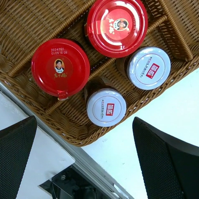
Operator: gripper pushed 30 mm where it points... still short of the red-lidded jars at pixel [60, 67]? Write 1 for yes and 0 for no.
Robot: 1
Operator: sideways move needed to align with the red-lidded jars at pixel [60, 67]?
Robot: Left by 28 mm.
